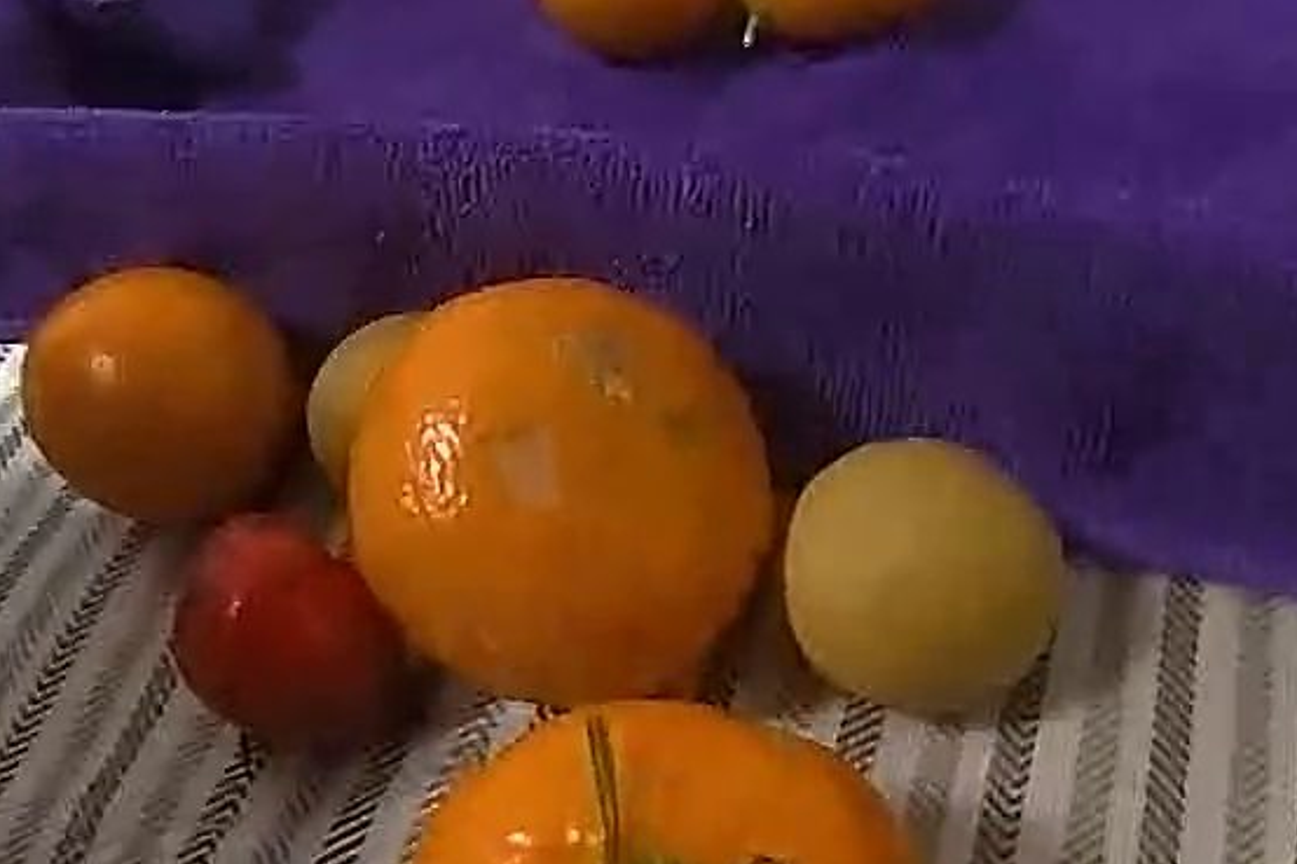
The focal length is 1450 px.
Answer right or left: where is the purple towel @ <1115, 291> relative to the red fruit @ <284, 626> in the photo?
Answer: right
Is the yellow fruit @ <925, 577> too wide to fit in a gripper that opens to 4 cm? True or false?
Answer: False.
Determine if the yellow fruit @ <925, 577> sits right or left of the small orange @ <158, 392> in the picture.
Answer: right
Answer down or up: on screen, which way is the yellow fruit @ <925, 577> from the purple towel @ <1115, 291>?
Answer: down
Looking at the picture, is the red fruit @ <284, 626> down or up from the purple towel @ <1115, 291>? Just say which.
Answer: down
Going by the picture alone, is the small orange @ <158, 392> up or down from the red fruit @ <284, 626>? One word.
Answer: up
